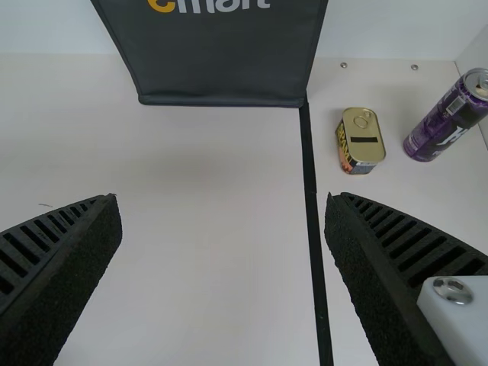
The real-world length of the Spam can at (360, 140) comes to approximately 11.1 centimetres.
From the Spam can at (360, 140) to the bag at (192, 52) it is 28.9 centimetres.
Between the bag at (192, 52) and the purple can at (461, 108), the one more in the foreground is the purple can.
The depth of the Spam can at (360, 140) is 46.4 centimetres.
